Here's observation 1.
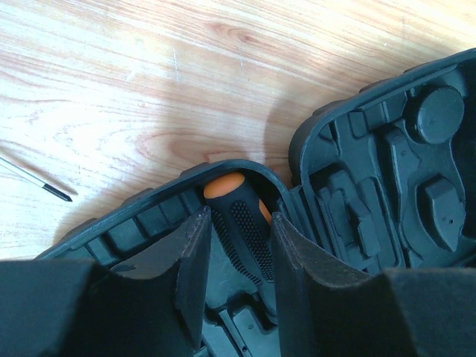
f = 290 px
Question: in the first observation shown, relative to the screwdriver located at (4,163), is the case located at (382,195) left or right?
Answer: Right

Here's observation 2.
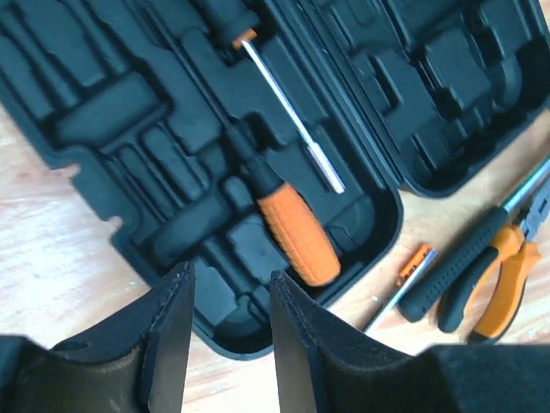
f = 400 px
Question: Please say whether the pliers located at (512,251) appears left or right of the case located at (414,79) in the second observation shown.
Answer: Right

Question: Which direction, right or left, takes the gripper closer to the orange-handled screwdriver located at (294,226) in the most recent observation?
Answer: Right

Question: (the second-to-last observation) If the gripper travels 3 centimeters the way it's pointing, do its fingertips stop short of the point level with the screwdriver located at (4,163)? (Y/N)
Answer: N

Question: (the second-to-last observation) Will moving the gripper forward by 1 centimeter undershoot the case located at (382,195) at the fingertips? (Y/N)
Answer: Y

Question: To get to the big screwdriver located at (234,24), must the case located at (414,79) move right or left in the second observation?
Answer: Left

